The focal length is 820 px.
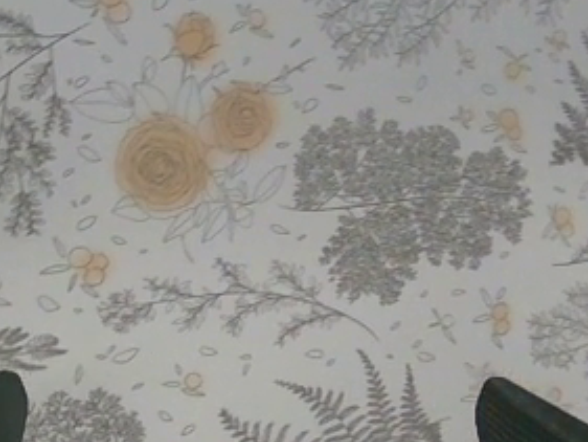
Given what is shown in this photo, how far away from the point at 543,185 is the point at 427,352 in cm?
10.6

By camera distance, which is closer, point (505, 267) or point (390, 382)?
point (390, 382)

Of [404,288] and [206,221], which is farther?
[404,288]

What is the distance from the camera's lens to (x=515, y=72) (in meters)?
0.42

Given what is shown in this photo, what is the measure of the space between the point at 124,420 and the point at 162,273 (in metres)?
0.06

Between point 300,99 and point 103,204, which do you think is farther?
point 300,99

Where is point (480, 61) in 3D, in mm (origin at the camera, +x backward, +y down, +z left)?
(-411, -76, -90)

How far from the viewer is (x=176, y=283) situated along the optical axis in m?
0.35

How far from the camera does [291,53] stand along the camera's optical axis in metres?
0.37

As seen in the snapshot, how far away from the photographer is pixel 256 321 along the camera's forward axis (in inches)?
14.23

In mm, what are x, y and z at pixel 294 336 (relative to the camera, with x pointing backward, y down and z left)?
(-369, 52, 0)

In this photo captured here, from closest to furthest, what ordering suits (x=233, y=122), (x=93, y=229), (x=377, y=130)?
(x=93, y=229) < (x=233, y=122) < (x=377, y=130)

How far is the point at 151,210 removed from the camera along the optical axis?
34.2 centimetres

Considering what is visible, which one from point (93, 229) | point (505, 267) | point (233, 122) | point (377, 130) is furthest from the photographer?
point (505, 267)

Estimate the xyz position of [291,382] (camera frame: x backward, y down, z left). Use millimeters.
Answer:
(-369, 73, 1)

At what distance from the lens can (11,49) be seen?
320mm

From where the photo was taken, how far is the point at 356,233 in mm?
383

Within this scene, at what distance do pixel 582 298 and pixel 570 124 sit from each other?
0.09 metres

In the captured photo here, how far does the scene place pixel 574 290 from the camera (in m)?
0.44

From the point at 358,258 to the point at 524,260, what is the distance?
95 mm

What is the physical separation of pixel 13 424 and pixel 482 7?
334mm

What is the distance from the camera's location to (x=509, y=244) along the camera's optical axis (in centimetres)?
41.9

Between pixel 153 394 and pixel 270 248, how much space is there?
3.22 inches
